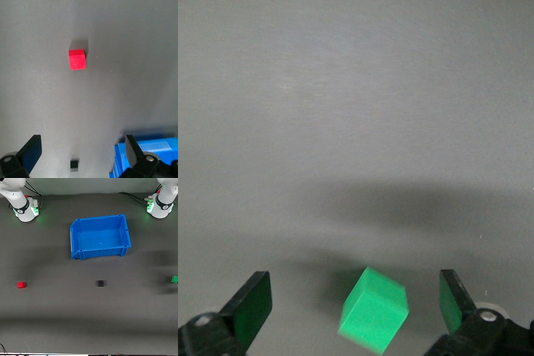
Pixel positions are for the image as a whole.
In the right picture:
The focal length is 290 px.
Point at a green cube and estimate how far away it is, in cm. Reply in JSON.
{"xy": [374, 310], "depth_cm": 19.0}
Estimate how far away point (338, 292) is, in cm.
22.9
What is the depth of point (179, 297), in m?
0.231
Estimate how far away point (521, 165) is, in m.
0.213
